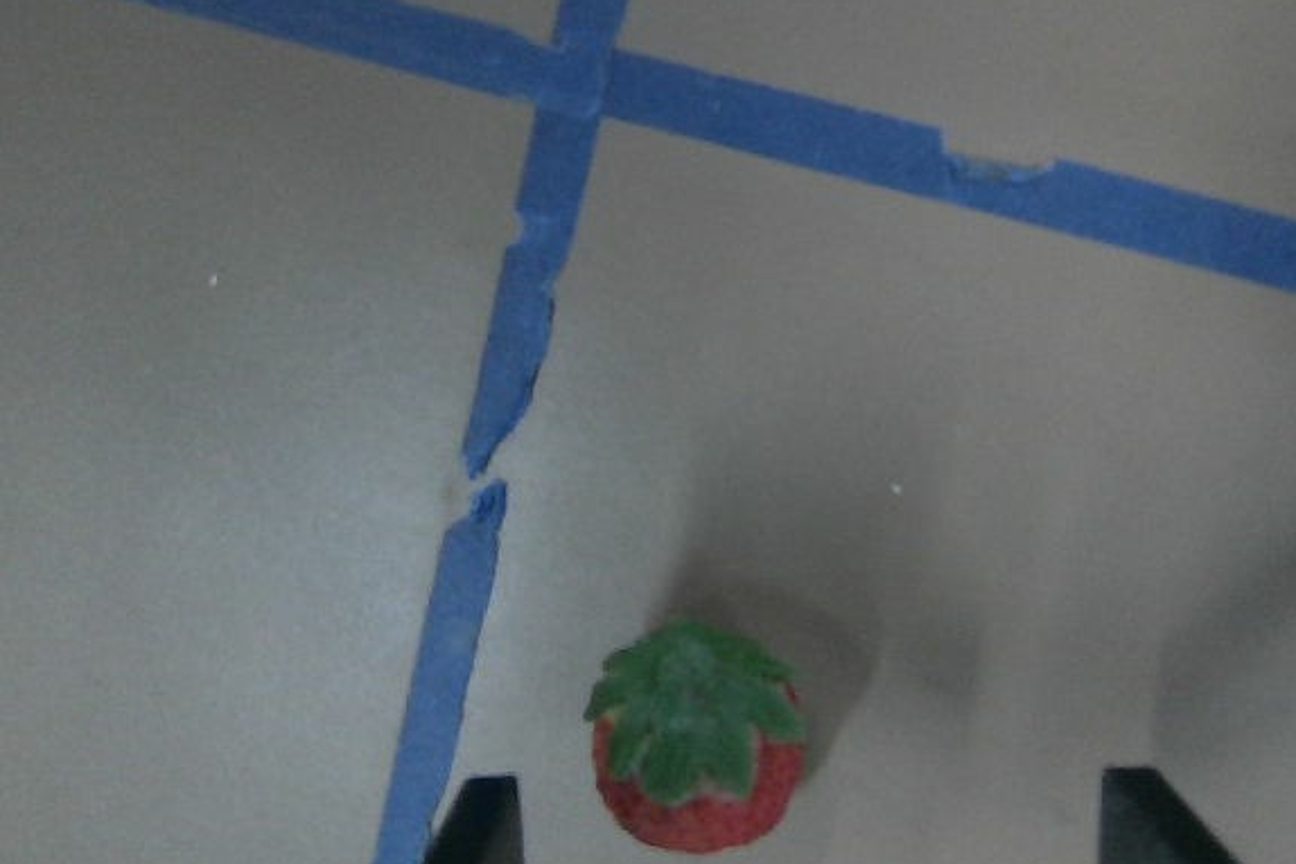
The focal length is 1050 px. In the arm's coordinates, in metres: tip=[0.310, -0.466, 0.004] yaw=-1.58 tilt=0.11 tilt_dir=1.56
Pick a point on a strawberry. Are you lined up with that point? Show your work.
Strawberry: pixel (694, 718)
Where the gripper would land: (807, 774)
Error right in the picture: about -0.014 m
Error up in the picture: about 0.020 m
Picture right, in the arm's axes = (cos(yaw), sin(yaw)) = (cos(-1.58), sin(-1.58)) = (-0.009, -1.000)
Picture up, in the arm's axes = (-sin(yaw), cos(yaw)) = (1.000, -0.009)
Move = error right * picture right + error up * picture up = -0.014 * (-0.009, -1.000) + 0.020 * (1.000, -0.009) = (0.020, 0.014) m
Target = tip + move = (0.310, -0.466) + (0.020, 0.014) = (0.330, -0.452) m
Distance to move = sqrt(0.020^2 + 0.014^2) = 0.024 m
Lined up (within 0.02 m)? 0.024 >= 0.02, so no
